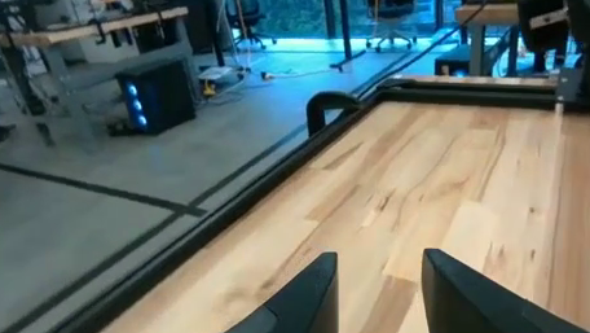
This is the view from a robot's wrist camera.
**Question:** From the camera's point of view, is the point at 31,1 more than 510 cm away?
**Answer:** no

